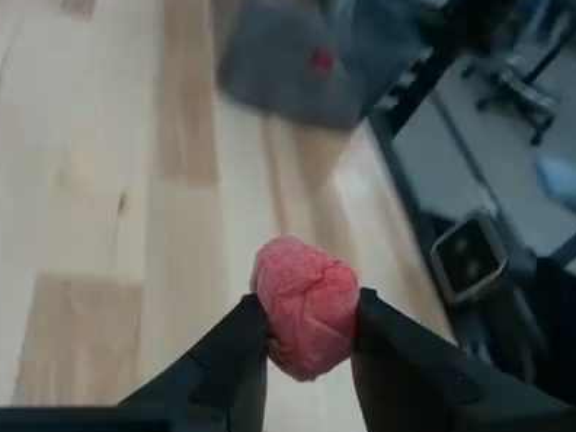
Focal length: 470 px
farthest of the spot at pixel (259, 41) and the pink fruit at (304, 304): the spot at pixel (259, 41)
depth at the spot at pixel (479, 152): 257.4 centimeters
farther one between the spot at pixel (256, 355) and the spot at pixel (268, 154): the spot at pixel (268, 154)
the spot at pixel (373, 66) vs the spot at pixel (522, 130) closest: the spot at pixel (373, 66)
distance the pink fruit at (304, 304) to the spot at pixel (268, 154): 24.4 centimeters
distance between the spot at pixel (259, 41) and the spot at pixel (256, 355): 28.1 centimeters
